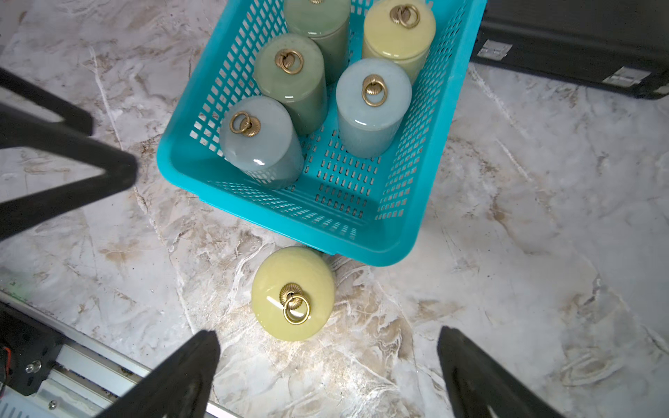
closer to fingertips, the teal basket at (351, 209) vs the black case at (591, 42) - the teal basket
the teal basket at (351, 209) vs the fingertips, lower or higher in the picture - higher
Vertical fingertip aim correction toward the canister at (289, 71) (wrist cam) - up
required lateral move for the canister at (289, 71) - left
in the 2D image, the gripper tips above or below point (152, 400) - above
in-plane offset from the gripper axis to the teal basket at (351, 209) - 0.028 m to the right, 0.055 m down
